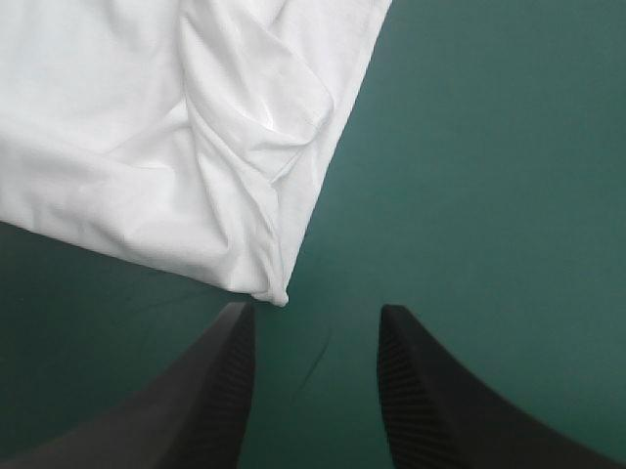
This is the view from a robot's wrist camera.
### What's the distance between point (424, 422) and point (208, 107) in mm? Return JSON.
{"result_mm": 242}

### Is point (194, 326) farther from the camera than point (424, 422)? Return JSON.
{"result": true}

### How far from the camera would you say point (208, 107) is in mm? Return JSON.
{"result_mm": 289}

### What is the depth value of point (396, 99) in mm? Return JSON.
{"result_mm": 311}

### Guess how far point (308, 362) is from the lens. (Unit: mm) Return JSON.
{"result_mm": 298}

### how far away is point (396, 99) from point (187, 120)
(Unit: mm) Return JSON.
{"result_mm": 132}

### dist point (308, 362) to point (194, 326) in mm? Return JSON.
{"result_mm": 73}

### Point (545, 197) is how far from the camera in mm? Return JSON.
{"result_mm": 318}

